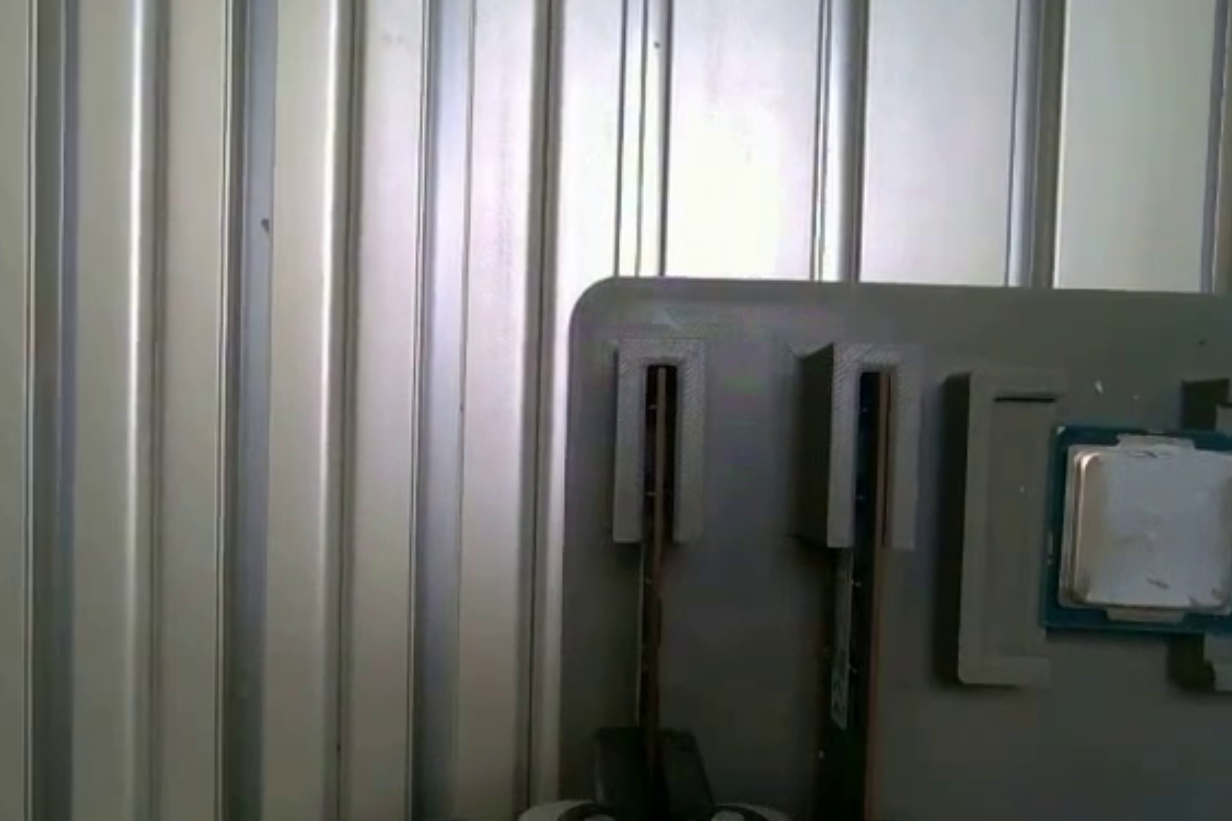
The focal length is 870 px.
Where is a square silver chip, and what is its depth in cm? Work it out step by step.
Pixel: (1154, 504)
Endpoints: (1144, 617), (1158, 435)
Size in pixels = √((1158 − 1144)² + (617 − 435)²) = 183 px
Real size ≈ 3.3 cm
Distance from the camera = focal length × real size / size in pixels = 870 × 3.3 / 183 = 15.7 cm
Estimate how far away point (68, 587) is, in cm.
17.6
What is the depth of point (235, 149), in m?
0.173
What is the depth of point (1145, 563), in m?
0.155
